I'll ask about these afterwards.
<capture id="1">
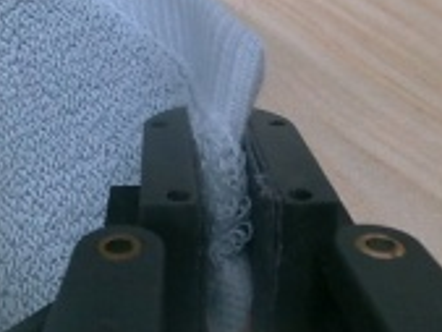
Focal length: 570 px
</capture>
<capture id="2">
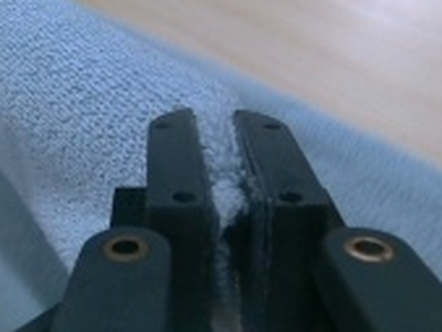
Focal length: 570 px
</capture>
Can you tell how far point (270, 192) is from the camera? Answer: 8.1 cm
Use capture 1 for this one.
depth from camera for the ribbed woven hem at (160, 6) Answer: 12.6 cm
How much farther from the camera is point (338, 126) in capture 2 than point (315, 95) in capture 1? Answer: 15.0 cm
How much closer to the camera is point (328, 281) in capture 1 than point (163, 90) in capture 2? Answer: 5.5 cm
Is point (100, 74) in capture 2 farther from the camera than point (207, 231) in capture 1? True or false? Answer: true
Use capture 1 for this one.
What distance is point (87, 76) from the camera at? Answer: 11.7 cm
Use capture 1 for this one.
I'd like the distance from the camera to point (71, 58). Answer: 12.1 cm
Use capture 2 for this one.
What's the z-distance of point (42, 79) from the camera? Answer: 15.2 cm
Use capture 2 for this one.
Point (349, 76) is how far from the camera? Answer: 30.5 cm
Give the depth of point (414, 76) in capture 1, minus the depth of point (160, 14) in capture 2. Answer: -25.1 cm
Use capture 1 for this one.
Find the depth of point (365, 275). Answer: 6.6 cm
